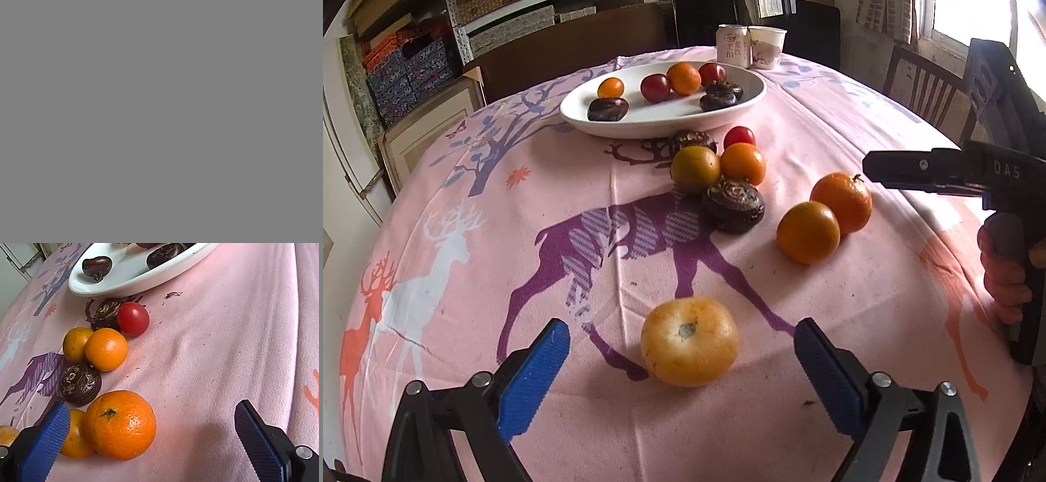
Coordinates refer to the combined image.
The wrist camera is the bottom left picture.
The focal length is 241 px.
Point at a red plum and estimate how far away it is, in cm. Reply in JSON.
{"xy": [132, 318], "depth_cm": 20.7}
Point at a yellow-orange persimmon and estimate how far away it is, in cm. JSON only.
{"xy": [3, 436], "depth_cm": 17.7}
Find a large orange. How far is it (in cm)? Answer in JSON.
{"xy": [120, 424], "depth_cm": 12.4}
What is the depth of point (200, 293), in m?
0.217
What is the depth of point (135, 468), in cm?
13.5
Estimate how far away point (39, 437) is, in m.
0.081
